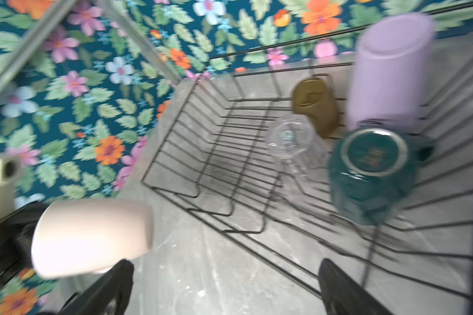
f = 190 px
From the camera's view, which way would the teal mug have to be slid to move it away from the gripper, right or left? Right
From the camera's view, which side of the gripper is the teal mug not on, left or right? Left
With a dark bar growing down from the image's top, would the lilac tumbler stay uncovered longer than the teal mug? No
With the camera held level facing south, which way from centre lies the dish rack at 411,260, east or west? West
